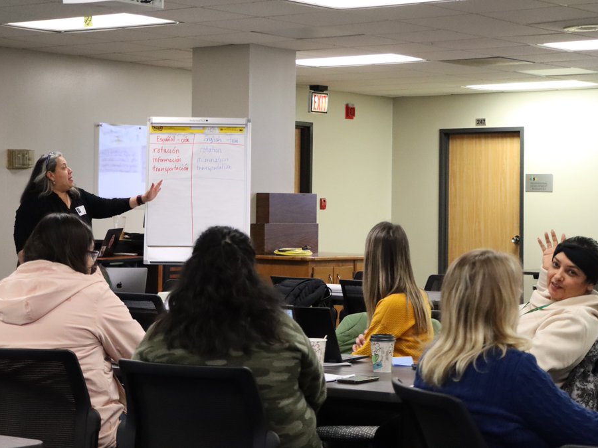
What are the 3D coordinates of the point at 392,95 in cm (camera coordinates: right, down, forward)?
(119, -164, 1245)

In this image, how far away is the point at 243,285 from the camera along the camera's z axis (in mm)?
2600

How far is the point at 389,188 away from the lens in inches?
506

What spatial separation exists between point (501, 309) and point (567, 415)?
0.30 meters

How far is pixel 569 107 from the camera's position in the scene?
451 inches

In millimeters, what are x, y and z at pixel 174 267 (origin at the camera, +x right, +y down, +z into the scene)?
(-1142, 402, 8890)

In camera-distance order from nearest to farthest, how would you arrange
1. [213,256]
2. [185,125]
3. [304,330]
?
1. [213,256]
2. [304,330]
3. [185,125]

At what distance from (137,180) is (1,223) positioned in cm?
157

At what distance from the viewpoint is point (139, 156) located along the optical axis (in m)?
9.67

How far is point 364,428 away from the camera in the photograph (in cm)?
336

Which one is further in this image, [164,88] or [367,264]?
[164,88]

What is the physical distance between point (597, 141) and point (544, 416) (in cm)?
943

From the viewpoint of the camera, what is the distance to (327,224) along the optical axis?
11.8 metres

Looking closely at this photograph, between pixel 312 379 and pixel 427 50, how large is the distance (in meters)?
6.28

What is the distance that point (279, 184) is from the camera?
8718 millimetres

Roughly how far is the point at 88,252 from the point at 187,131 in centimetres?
438

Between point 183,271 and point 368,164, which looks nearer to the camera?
point 183,271

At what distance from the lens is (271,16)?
7005mm

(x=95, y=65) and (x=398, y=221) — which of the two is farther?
(x=398, y=221)

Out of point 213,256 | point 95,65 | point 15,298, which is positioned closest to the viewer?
point 213,256

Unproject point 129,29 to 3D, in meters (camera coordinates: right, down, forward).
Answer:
(-1.33, -1.53, 7.63)

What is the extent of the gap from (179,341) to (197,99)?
6145 millimetres

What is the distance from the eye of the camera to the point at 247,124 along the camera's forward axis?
25.0 feet
